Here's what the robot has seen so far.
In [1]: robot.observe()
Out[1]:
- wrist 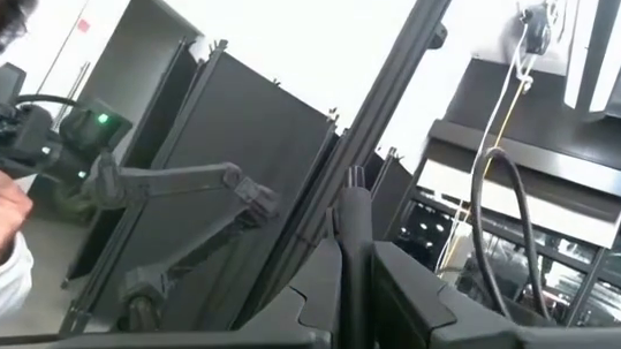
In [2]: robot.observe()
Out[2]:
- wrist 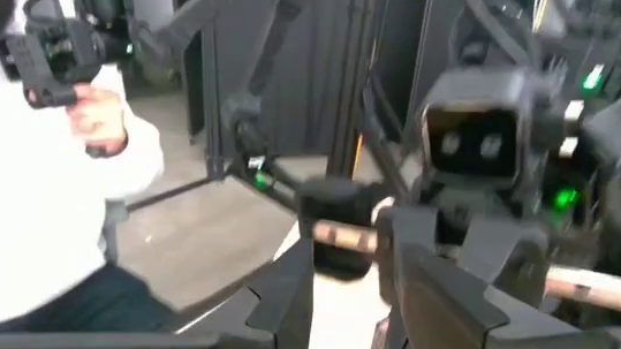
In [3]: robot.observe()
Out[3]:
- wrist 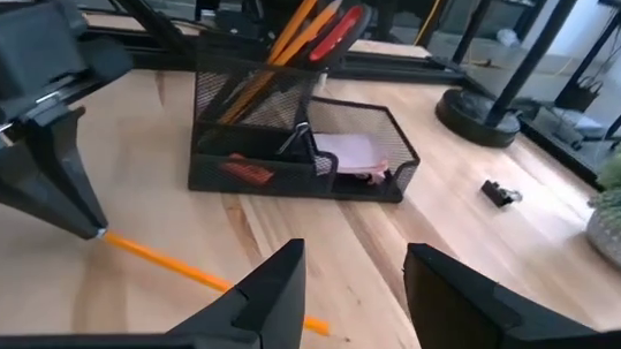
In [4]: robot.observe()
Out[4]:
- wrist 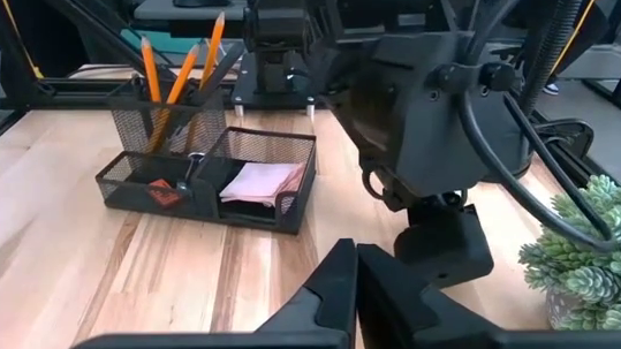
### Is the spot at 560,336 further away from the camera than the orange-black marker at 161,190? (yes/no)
No.

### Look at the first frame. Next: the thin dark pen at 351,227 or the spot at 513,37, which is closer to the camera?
The thin dark pen at 351,227.

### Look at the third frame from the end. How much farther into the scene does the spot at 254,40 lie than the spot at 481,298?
Approximately 2.2 m.

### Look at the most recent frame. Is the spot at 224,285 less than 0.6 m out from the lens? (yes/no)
Yes.

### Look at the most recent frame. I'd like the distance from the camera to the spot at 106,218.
Approximately 0.4 m.

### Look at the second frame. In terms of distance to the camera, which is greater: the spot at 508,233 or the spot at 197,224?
The spot at 197,224.

